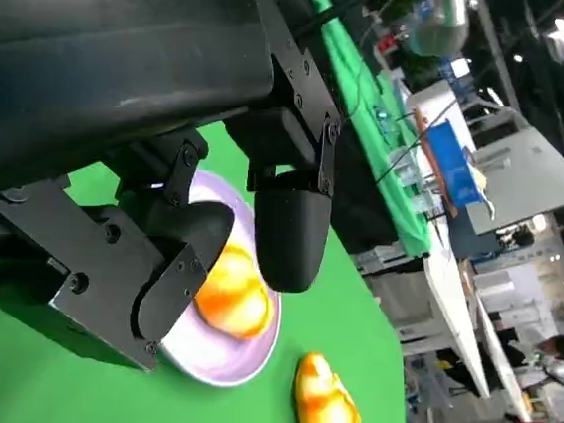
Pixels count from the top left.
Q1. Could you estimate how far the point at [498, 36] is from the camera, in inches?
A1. 171.8 in

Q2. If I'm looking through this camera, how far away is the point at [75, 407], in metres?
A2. 0.235 m

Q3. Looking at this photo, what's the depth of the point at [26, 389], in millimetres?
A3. 217 mm

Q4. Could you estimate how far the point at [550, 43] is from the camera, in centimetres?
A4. 442.6 cm

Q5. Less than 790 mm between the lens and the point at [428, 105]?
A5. nope

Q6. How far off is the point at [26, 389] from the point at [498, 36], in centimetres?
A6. 532.2 cm

